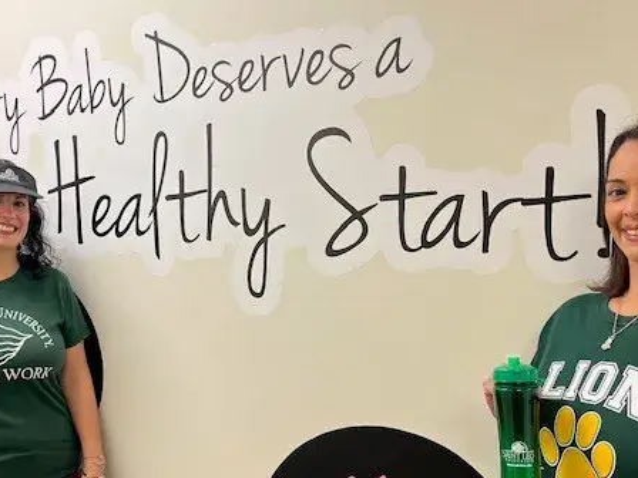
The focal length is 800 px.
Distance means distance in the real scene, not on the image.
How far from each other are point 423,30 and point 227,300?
776 millimetres

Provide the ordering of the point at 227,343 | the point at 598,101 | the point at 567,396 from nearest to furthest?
the point at 567,396, the point at 598,101, the point at 227,343

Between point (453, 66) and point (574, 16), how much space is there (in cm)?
26

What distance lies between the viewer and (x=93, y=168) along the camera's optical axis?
6.85ft

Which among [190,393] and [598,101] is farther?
[190,393]

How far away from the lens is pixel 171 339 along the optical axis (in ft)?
6.53

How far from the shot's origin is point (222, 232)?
1.93 metres

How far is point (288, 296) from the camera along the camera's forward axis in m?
1.86

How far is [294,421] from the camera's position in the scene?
1.84m

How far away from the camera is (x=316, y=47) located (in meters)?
1.84

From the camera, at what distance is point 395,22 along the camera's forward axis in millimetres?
1759

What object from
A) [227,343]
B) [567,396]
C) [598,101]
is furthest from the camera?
[227,343]

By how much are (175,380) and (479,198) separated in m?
0.87

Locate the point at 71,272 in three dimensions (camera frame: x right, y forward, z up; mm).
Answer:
(-660, 2125, -89)

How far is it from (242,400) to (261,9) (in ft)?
3.08

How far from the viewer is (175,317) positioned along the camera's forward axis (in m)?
1.99

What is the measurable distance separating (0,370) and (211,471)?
0.55m

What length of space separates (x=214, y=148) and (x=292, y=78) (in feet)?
0.85

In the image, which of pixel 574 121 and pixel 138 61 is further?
pixel 138 61

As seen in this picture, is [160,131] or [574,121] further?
[160,131]

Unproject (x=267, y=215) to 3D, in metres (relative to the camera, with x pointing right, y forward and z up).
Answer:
(-0.12, 1.88, 0.06)

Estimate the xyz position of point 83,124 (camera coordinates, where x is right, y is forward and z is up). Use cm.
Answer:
(-62, 211, 30)

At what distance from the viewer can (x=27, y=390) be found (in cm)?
188
